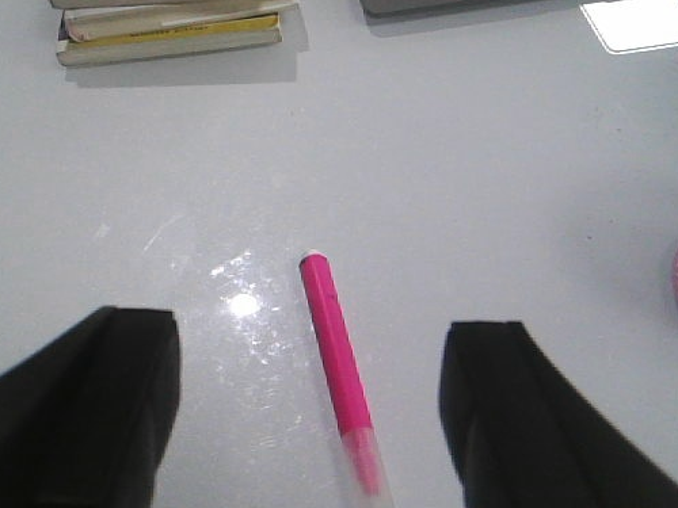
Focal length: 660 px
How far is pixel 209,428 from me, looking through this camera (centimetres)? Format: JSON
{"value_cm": 31.4}
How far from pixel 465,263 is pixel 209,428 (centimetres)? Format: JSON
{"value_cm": 15.5}
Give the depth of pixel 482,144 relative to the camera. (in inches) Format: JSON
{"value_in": 15.8}
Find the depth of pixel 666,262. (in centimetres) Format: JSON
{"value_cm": 35.5}
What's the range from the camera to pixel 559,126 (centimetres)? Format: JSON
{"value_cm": 40.8}
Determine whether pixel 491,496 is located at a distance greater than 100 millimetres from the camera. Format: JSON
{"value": false}
